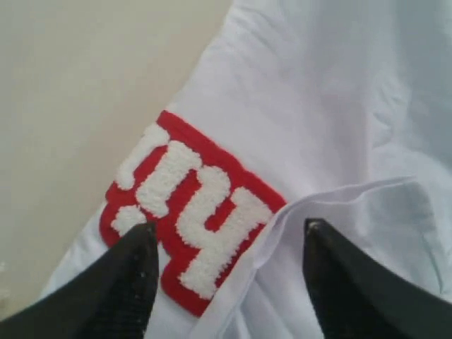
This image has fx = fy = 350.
### For alignment with the logo at (x=178, y=180), what lateral step should the arm take (m)?
left by 0.029

### Estimate how much forward motion is left before the fingertips come level with the logo at (x=178, y=180). Measure in m. Leave out the unit.
0.082

